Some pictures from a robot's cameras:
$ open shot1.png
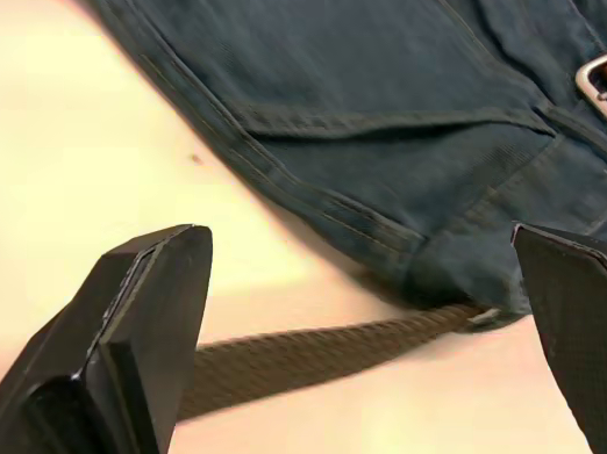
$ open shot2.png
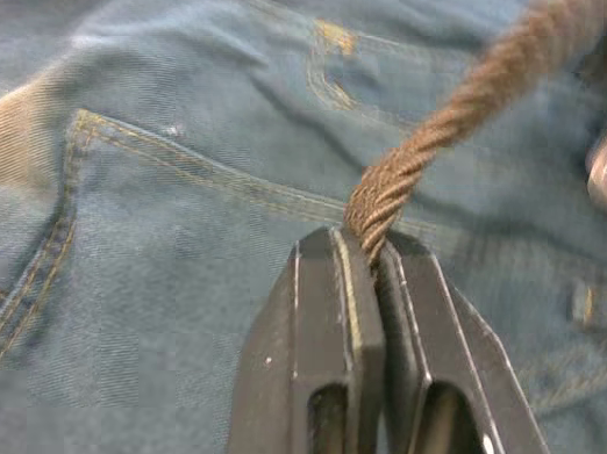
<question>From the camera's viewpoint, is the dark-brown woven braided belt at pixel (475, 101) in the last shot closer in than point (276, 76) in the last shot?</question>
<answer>yes</answer>
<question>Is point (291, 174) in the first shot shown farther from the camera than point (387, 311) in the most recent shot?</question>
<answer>yes</answer>
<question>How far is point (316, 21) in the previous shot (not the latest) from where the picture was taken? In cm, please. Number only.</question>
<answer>21.6</answer>
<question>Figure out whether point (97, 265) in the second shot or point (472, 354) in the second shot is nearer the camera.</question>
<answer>point (472, 354) in the second shot</answer>
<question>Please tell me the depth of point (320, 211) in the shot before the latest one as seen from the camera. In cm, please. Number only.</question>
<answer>17.7</answer>
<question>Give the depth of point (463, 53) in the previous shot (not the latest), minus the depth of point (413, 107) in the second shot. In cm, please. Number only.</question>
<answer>3.2</answer>
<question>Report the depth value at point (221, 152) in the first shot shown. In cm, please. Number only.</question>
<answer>18.5</answer>
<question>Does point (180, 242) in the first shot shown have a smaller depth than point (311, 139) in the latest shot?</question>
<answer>yes</answer>
